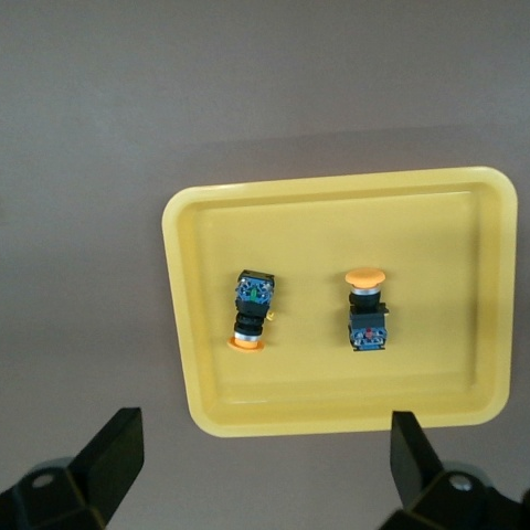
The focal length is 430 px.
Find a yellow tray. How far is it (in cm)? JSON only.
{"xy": [433, 226], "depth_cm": 42.6}
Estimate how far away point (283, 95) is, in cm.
40.2
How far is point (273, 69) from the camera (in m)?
0.397
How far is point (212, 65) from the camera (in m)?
0.398
